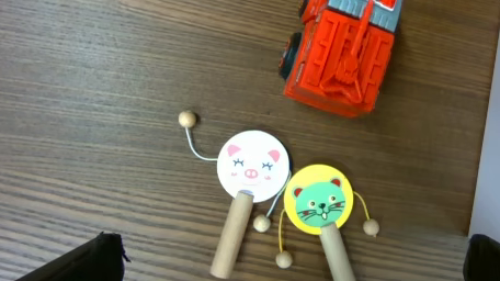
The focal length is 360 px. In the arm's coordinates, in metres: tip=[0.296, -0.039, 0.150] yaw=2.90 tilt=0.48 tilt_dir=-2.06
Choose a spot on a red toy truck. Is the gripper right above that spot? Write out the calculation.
Red toy truck: pixel (345, 37)
Where the gripper would land: (265, 176)
Gap right in the image ≈ 0.039 m
Gap up in the image ≈ 0.084 m
Image right, in the arm's axes = (cos(yaw), sin(yaw)) = (cos(2.90), sin(2.90)) = (-0.971, 0.239)
Image up, in the arm's axes = (-sin(yaw), cos(yaw)) = (-0.239, -0.971)
Move = gap right × image right + gap up × image up = 0.039 × (-0.971, 0.239) + 0.084 × (-0.239, -0.971) = (-0.058, -0.072) m
Goal = tip + move = (0.296, -0.039) + (-0.058, -0.072) = (0.238, -0.111) m
Distance to move = √((-0.058)² + (-0.072)²) = 0.092 m
Lined up (within 0.02 m)? 0.092 ≥ 0.02, so no
